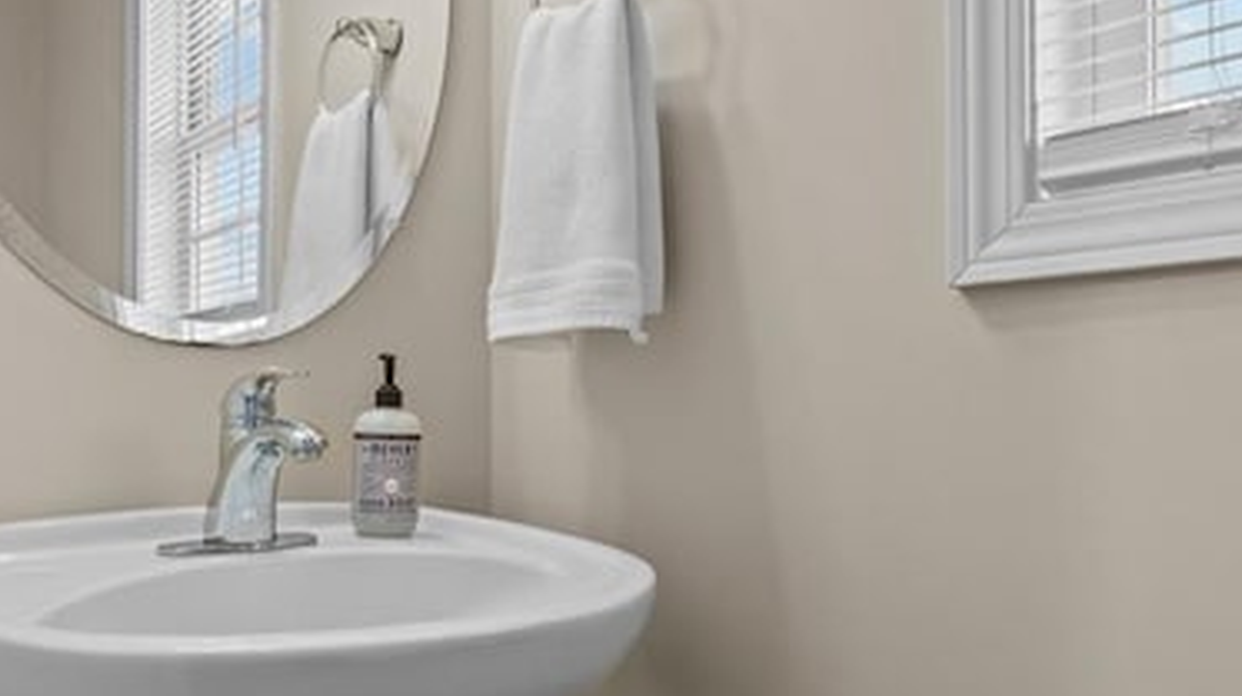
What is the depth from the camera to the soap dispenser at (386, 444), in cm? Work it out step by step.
Edge pixels: (386, 351), (386, 539)
Real span across the view ~ 20.2 cm
Span in the image = 539 - 351 = 188 px
Focal length ~ 1120 px
Depth = focal length * real span / span in the image = 1120 * 20.2 / 188 = 120.3 cm
